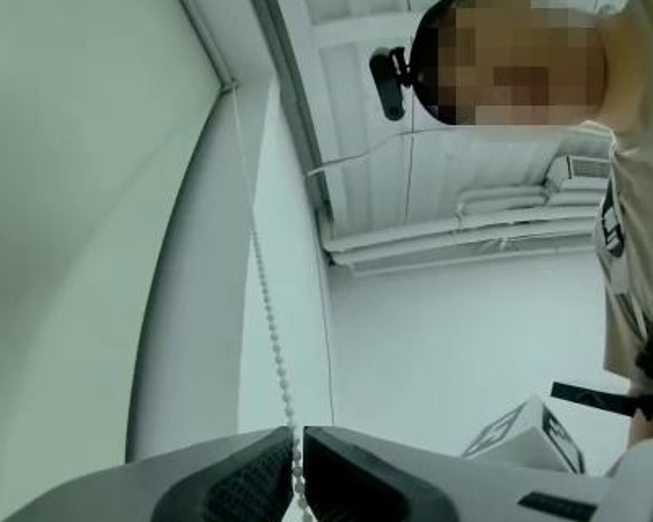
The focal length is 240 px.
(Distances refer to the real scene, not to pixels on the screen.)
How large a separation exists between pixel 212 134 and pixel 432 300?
185.5 cm

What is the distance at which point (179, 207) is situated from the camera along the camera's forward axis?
458mm

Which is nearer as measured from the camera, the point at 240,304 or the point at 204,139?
the point at 240,304

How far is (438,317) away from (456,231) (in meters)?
0.679

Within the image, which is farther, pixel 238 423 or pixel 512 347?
pixel 512 347

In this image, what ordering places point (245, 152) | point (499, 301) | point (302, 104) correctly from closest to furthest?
point (245, 152) → point (302, 104) → point (499, 301)

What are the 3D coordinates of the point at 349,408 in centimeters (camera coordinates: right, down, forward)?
(17.6, 100.2, 148.5)

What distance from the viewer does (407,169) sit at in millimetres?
1814

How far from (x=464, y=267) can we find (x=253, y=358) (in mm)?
2206

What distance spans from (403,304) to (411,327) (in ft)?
0.661

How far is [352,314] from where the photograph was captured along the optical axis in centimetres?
192.8

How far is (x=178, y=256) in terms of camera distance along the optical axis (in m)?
0.369

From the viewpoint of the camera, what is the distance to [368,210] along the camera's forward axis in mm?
2112

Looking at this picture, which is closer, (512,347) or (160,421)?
(160,421)

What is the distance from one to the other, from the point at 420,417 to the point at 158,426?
1.689 m

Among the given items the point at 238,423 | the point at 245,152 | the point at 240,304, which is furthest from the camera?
the point at 245,152

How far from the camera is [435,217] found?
2.211 meters

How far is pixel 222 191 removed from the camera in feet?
1.483

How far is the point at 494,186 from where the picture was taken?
1.916 m

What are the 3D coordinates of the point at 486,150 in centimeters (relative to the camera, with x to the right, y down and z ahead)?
(117.8, -85.2, 166.4)

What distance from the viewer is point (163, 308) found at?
1.019 ft

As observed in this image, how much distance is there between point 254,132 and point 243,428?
0.634 m

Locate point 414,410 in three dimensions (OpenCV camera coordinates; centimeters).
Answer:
(62.1, 98.4, 143.1)
